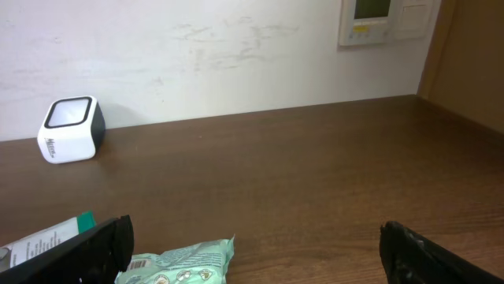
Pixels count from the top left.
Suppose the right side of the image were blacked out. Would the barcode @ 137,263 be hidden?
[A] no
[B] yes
[A] no
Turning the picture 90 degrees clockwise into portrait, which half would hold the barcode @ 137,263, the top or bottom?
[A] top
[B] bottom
[A] top
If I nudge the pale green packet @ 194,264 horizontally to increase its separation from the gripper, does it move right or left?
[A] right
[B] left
[B] left
